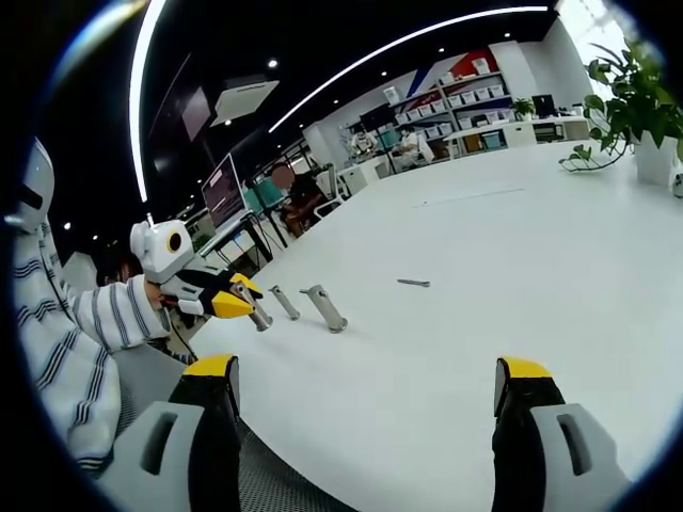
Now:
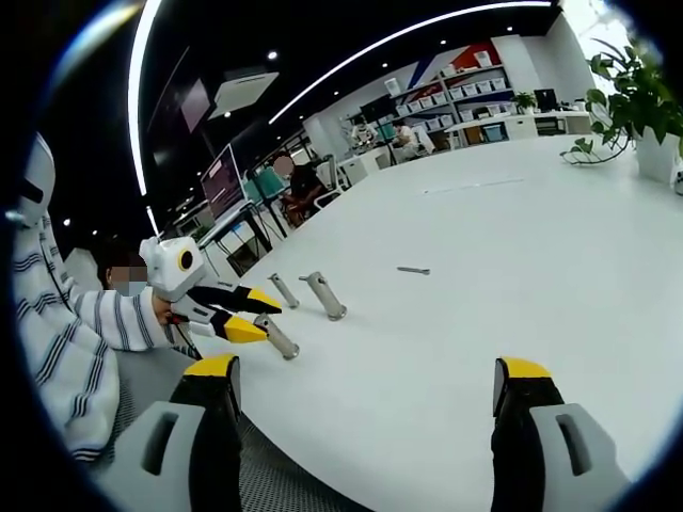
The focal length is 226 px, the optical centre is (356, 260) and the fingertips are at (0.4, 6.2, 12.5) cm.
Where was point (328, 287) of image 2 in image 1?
[328, 300]
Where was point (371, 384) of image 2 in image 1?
[371, 395]
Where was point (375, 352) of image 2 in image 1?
[375, 364]
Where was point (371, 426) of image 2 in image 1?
[370, 434]
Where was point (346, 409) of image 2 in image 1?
[345, 418]
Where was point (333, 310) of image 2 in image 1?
[334, 323]
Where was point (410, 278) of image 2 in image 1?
[410, 290]
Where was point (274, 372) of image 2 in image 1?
[274, 380]
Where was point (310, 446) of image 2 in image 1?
[308, 454]
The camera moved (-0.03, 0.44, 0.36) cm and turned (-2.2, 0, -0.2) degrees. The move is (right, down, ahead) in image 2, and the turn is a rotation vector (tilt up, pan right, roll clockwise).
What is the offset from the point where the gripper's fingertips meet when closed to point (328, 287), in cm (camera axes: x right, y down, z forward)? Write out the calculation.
In image 1: (328, 300)
Lens distortion: small
Without the rotation = (328, 300) rotated by (2.2, 0, 0.2) degrees = (328, 291)
Disparity in y = 291 - 287 = 4 px, too small to triangulate
Depth by eye ≈ 26.6 cm
Right of the camera = (x - centre x) * depth / focal length = (328 - 356) * 26.6 / 226 = -3.3 cm
Down from the camera = (y - centre y) * depth / focal length = (287 - 260) * 26.6 / 226 = 3.2 cm
From the fingertips = (right, down, depth) - fingertips = (-3.3, 3.2, 26.6) - (0.4, 6.2, 12.5) = (-3.7, -3.0, 14.1) cm
Is that point where the fingertips would close? no
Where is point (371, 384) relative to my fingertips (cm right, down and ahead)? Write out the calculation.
In image 1: (371, 395)
Lens distortion: too large to triangulate
Depth by eye ≈ 18.0 cm
Right of the camera ≈ 1.4 cm
Down from the camera ≈ 11.1 cm
From the fingertips = (right, down, depth) - fingertips = (1.4, 11.1, 18.0) - (0.4, 6.2, 12.5) = (1.0, 4.9, 5.5) cm
Is that point where the fingertips would close? no
